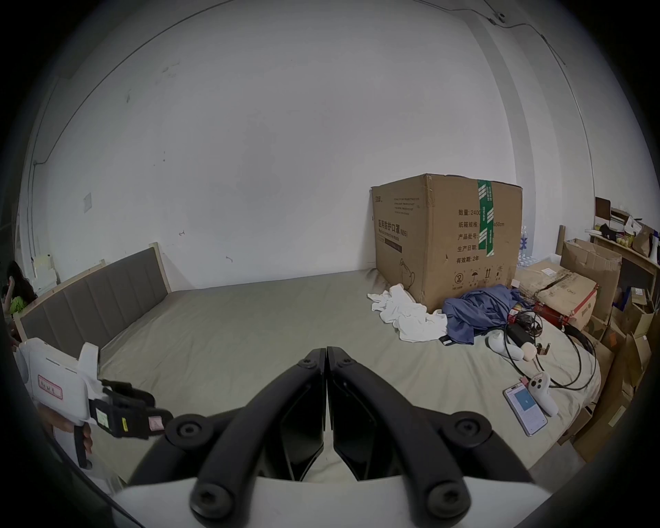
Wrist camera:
What's the distance from my viewpoint to the surface at (x=419, y=183)? Tell me briefly.
=> Looks like 21.4 in.
How far away from the viewer does the surface at (x=395, y=136) sit? Tell me briefly.
=> Approximately 38.5 in.
Next, the distance between the surface at (x=493, y=226) and the surface at (x=419, y=183). Tell me briefly.
=> approx 13.3 in
For this image, determine the depth of the surface at (x=243, y=200). Answer in a sentence.
=> The surface at (x=243, y=200) sits about 40.7 in away.
